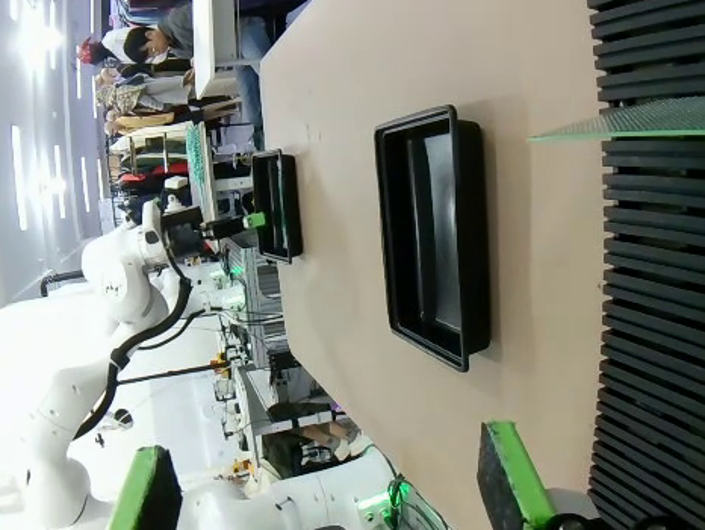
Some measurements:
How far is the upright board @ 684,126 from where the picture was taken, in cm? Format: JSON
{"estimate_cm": 13.5}
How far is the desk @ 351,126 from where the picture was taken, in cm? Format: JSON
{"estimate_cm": 61.5}
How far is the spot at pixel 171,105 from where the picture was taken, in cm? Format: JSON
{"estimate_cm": 498.3}
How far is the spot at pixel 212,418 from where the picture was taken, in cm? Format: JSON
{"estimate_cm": 272.1}
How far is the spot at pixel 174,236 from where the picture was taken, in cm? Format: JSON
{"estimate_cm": 95.6}
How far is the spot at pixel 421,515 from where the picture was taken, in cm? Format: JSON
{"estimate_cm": 90.8}
